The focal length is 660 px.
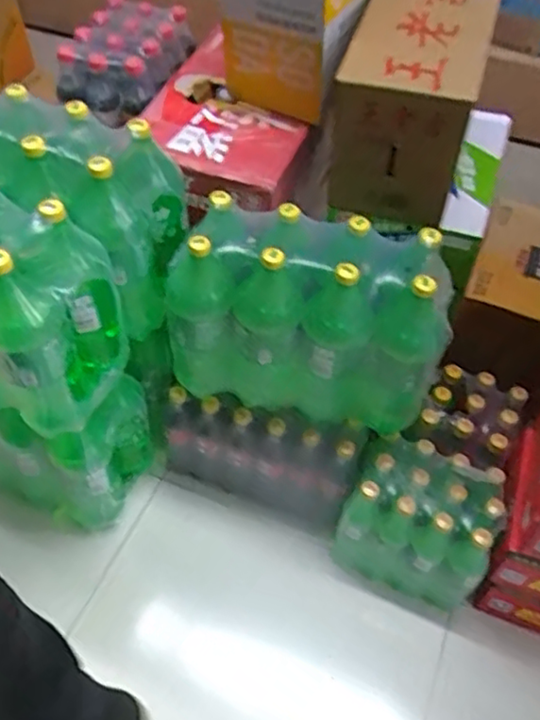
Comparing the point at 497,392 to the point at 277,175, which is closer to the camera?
the point at 277,175

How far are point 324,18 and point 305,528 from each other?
0.841m

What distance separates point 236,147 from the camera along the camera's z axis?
1.080 metres

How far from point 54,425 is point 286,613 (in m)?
0.616

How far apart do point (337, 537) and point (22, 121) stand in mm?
855

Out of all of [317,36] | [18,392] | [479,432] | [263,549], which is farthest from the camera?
[263,549]

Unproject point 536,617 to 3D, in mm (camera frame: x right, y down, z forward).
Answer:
(445, 430, 1091)

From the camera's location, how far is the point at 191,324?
3.266ft

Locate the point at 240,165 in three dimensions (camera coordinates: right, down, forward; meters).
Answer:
(-0.047, -0.309, 1.064)

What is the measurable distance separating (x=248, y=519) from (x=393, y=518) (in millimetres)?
309

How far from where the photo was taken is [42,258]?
815 millimetres

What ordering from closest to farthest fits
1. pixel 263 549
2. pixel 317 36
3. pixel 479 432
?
pixel 317 36, pixel 479 432, pixel 263 549

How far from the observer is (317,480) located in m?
1.128

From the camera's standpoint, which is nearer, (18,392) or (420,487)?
(18,392)

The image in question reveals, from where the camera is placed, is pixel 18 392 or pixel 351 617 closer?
pixel 18 392

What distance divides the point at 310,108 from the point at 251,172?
153mm

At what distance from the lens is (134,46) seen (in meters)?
1.183

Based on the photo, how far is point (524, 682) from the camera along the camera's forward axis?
1070 mm

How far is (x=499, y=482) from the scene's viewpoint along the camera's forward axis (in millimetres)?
1056

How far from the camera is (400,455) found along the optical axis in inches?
43.96

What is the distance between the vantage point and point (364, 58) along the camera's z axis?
3.271 ft

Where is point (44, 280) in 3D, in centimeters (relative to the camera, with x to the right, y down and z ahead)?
(-27.5, -9.6, 80.9)

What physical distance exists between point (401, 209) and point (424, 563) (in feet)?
1.874
